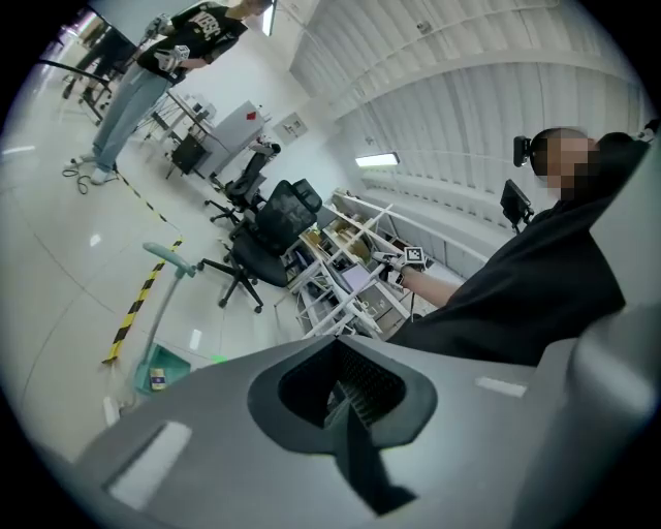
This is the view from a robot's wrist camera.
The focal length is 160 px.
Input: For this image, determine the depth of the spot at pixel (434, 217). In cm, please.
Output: About 241.9 cm
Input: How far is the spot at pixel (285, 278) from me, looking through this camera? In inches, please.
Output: About 49.6 in
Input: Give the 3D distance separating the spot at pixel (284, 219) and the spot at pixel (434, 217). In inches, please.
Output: About 98.2 in
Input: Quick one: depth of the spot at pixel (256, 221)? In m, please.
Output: About 1.300 m
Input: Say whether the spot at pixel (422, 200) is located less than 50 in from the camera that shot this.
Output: Nope
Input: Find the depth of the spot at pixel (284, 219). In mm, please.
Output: About 1415 mm
